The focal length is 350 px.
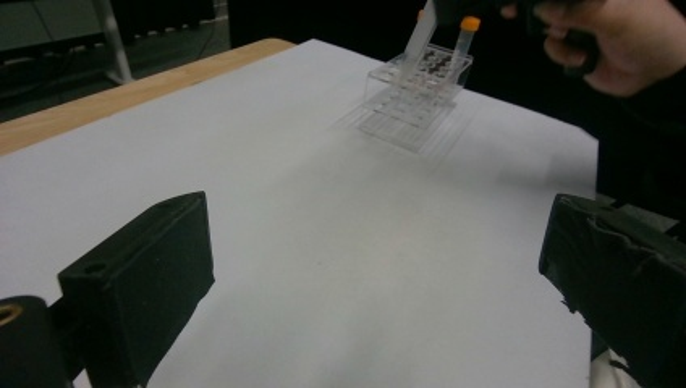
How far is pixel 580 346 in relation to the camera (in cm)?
24.6

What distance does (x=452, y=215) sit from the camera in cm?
33.5

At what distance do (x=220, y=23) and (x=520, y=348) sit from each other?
2.783 m

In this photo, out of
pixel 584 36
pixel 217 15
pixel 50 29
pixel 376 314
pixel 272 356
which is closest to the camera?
pixel 272 356

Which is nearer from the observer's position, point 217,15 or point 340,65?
point 340,65

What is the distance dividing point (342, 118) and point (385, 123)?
0.056m

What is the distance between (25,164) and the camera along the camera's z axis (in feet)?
1.040

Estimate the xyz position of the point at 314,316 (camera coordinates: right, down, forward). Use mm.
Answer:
(-19, 83, 240)

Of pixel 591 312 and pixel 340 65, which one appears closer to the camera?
pixel 591 312

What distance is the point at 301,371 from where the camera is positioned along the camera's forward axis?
0.696ft

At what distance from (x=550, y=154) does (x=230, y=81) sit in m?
0.438

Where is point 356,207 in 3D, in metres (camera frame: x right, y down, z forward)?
(0.013, 0.012, 0.328)

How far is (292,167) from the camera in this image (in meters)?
0.362

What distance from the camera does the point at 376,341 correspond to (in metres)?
0.232

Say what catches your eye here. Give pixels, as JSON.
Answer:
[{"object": "clear rack", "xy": [411, 102]}]

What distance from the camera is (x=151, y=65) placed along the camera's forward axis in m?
1.871

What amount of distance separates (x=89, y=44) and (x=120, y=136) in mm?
2019

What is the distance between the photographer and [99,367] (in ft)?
0.202
